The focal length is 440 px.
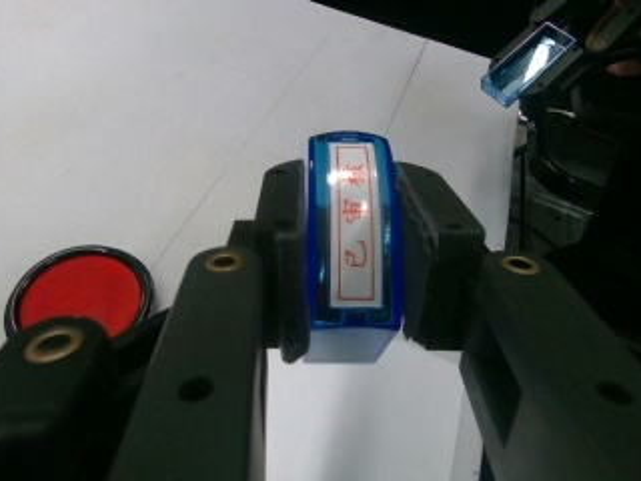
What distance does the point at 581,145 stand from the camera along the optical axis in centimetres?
77.2

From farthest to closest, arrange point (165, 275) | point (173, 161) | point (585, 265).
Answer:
1. point (585, 265)
2. point (173, 161)
3. point (165, 275)

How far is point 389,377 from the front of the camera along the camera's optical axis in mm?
232

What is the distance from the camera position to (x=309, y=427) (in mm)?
210

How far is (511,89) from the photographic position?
25.2 cm

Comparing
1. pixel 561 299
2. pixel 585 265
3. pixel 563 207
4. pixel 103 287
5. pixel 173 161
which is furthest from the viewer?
pixel 563 207

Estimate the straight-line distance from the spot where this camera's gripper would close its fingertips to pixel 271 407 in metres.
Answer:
0.139

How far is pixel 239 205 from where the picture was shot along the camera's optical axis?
0.939 ft

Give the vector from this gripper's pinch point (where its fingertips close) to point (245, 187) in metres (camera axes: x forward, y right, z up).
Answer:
(0.189, -0.055, 0.032)

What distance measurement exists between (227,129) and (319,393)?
0.679 feet

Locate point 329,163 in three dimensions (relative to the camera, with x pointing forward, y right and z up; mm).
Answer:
(107, 2, 19)

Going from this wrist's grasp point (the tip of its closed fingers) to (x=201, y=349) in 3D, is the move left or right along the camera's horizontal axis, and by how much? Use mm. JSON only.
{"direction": "left", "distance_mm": 21}

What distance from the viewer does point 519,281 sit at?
75mm

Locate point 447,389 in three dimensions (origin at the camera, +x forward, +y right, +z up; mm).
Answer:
(233, 68, -80)

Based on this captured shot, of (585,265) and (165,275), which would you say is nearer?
(165,275)

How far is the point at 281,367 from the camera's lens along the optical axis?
226 mm

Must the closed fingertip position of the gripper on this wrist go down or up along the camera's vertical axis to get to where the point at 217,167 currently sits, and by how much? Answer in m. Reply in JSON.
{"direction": "up", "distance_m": 0.046}

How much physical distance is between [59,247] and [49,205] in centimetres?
3.4

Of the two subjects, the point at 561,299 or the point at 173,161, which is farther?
the point at 173,161

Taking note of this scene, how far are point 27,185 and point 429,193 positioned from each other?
26.9 centimetres

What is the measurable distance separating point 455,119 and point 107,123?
0.928 feet

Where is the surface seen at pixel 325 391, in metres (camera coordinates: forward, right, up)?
(0.222, 0.003, -0.077)

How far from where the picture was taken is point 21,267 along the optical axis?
0.236 meters

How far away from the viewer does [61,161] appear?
28.4cm

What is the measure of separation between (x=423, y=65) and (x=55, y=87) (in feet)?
1.064

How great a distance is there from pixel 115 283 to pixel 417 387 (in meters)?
0.168

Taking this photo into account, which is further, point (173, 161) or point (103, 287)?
point (173, 161)
